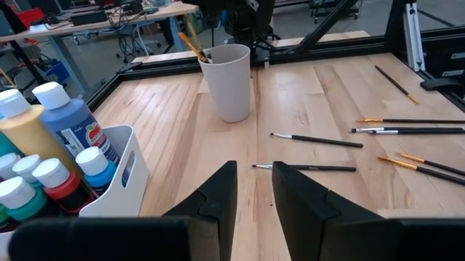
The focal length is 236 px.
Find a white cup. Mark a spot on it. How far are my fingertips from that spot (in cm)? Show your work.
Where the fingertips would meet: pixel (256, 173), depth ≈ 11.0 cm
White cup: pixel (229, 82), depth ≈ 36.8 cm
Forward = object depth - fingertip depth = 36.8 - 11.0 = 25.8 cm
Right of the fingertips ≈ -1.8 cm
Down from the fingertips ≈ -9.8 cm
Distance = sqrt(forward^2 + right^2 + down^2) = sqrt(25.8^2 + (-1.8)^2 + (-9.8)^2) = 27.7 cm
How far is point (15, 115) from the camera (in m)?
0.263
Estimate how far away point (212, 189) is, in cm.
7.6
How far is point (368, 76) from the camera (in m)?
0.501
